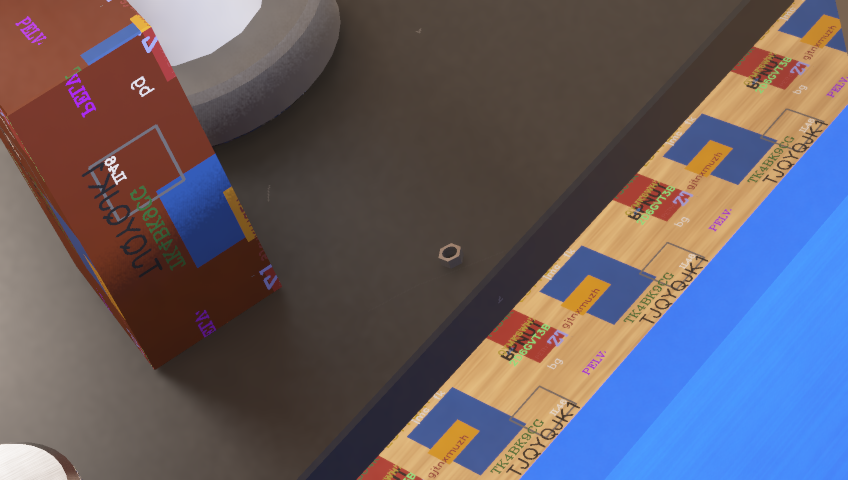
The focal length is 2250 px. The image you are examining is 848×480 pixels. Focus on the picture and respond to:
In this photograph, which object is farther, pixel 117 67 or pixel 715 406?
pixel 117 67

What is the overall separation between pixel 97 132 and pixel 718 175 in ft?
3.806

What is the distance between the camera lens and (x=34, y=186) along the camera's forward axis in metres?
1.001

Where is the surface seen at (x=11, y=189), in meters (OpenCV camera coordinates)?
(-0.207, -0.025, 1.130)

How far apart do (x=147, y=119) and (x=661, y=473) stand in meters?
0.408

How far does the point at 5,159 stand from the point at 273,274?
206 mm

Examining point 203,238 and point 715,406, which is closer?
point 715,406

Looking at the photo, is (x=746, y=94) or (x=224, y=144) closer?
(x=224, y=144)

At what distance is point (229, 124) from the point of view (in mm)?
1093

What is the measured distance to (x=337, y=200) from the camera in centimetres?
105.1

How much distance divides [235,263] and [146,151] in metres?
0.081

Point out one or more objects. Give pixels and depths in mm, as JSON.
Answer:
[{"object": "box", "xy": [126, 171], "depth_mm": 944}]

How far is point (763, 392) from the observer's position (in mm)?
610

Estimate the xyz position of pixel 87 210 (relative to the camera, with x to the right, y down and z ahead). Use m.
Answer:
(-0.141, -0.012, 0.944)

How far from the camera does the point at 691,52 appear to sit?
104.9cm

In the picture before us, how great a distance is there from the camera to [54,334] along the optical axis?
1046 mm

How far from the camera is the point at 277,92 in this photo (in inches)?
43.12

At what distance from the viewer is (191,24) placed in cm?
108.6
